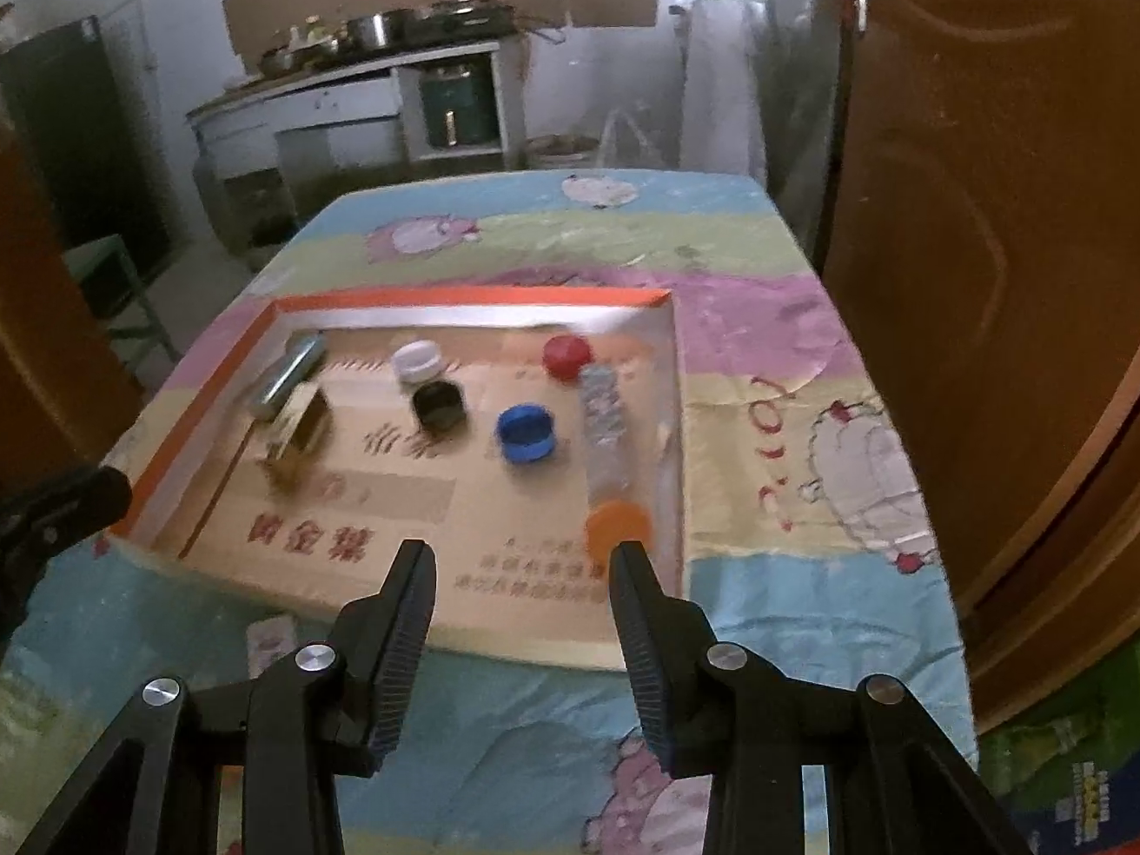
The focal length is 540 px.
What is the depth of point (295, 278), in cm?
47.7
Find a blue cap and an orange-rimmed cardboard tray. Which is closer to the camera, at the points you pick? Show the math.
Blue cap: pixel (528, 426), depth ≈ 27.6 cm
Orange-rimmed cardboard tray: pixel (524, 590), depth ≈ 22.8 cm
Compare the depths: 22.8 < 27.6
Answer: orange-rimmed cardboard tray
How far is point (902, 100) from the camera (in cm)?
57.1
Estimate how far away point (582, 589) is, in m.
0.23
